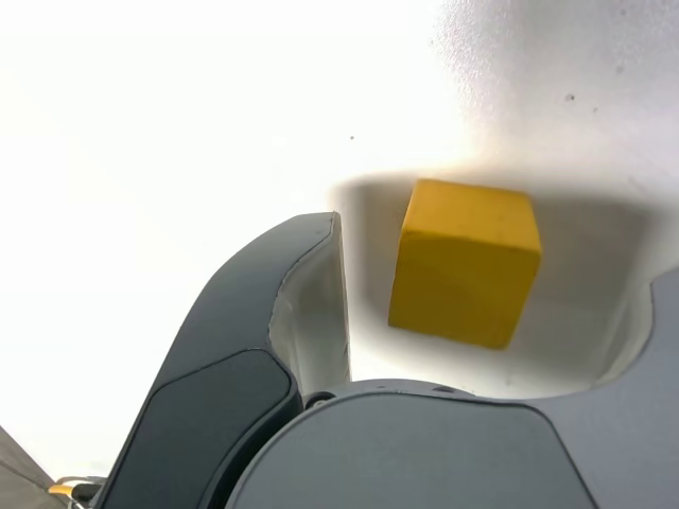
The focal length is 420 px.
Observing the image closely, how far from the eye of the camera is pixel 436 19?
4.97 inches

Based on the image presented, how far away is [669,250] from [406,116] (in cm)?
10.3

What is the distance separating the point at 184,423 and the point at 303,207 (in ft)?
0.395

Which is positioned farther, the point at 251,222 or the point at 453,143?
the point at 251,222

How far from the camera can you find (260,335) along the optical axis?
7.7cm

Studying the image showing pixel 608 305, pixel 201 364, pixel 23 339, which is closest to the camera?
pixel 201 364

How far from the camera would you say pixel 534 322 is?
17.3 cm

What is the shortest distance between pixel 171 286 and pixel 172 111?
0.096m

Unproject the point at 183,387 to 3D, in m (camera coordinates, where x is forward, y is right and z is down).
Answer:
(0.069, -0.026, 0.022)

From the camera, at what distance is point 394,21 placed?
13.0 cm

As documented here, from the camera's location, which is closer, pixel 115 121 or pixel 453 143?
pixel 453 143

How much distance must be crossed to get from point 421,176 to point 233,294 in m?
0.093

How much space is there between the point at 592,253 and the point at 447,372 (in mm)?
86

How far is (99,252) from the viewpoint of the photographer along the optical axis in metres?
0.224

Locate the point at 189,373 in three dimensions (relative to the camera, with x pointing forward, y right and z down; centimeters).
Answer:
(7.2, -2.6, 2.1)

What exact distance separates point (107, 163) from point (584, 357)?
22.9 cm

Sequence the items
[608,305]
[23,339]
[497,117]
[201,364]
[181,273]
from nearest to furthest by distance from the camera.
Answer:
[201,364] → [497,117] → [608,305] → [181,273] → [23,339]

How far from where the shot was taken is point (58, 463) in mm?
402

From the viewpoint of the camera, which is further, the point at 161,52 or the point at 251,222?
the point at 251,222

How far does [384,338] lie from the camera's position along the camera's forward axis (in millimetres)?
200

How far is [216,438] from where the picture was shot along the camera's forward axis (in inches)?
2.41

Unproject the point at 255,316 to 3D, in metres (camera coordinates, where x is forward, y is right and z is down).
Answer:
(0.081, -0.016, 0.012)

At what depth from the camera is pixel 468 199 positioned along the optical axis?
13.8 cm
